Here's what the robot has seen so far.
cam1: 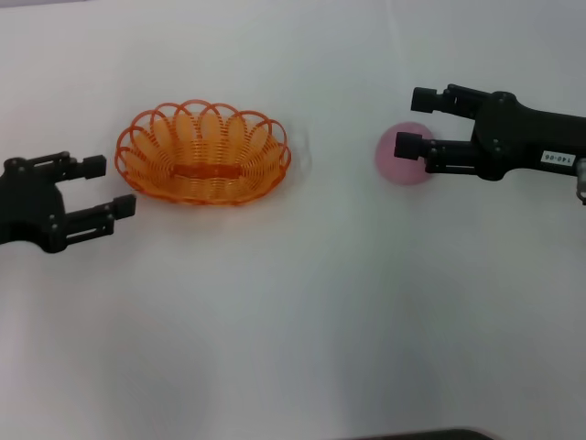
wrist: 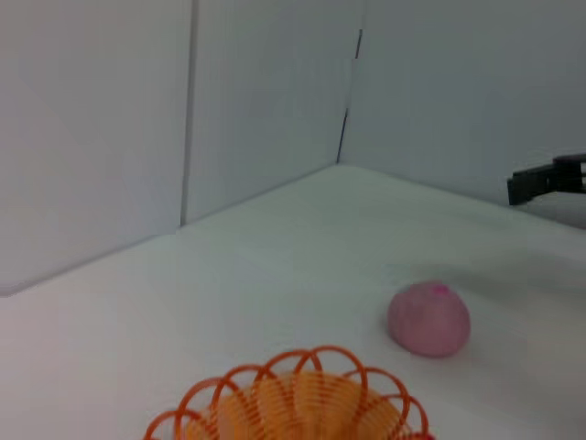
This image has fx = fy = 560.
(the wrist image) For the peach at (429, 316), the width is 65 mm.
